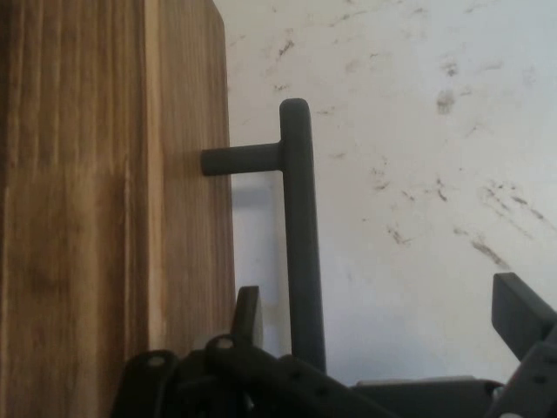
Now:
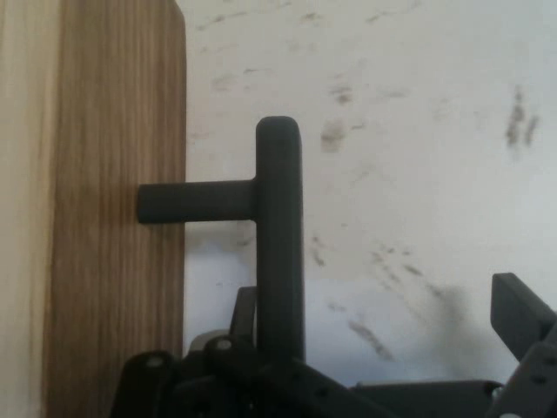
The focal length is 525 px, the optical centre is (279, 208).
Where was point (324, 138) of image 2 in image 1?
[439, 103]
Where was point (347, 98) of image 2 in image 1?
[454, 72]
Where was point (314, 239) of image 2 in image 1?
[438, 181]
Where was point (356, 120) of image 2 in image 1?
[463, 88]
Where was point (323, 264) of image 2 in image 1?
[446, 199]
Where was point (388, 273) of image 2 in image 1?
[500, 204]
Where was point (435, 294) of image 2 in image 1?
[539, 218]
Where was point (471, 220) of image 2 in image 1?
out of view
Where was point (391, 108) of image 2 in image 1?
[491, 77]
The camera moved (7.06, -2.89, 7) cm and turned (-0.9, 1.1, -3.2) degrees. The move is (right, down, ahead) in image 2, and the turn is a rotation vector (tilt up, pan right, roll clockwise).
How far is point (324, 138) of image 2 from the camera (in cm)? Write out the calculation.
Same point in image 1: (439, 103)
Lens distortion: small
With the camera's turn undone = (439, 103) rotated by (0.9, -1.1, 3.2) degrees = (434, 104)
Disparity in x = 434 - 324 = 110 px
Pixels from centre = 434 - 279 = 155 px
Depth = (focal length × move right - pixels from centre × move ahead) / disparity = (525 × 7.06 - 155 × 7) / 110 = (3706.5 - 1085) / 110 = 2621.5 / 110 = 23.8 cm
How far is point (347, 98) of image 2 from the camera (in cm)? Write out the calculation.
Same point in image 1: (454, 72)
Lens distortion: small
With the camera's turn undone = (454, 72) rotated by (0.9, -1.1, 3.2) degrees = (451, 74)
Disparity in x = 451 - 347 = 104 px
Pixels from centre = 451 - 279 = 172 px
Depth = (focal length × move right - pixels from centre × move ahead) / disparity = (525 × 7.06 - 172 × 7) / 104 = (3706.5 - 1204) / 104 = 2502.5 / 104 = 24.1 cm
